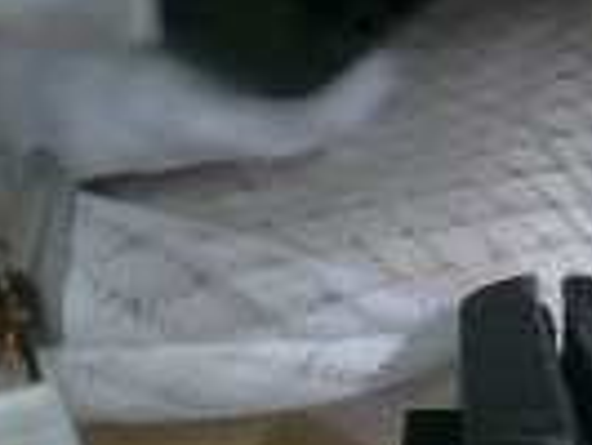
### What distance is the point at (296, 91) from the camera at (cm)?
10.4 cm

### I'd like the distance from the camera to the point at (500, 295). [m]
0.091 m

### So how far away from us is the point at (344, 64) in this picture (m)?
0.109 m

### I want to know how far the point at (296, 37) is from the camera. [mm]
110 mm

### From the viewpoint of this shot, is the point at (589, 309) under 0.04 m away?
nope

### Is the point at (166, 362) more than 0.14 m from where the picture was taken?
nope

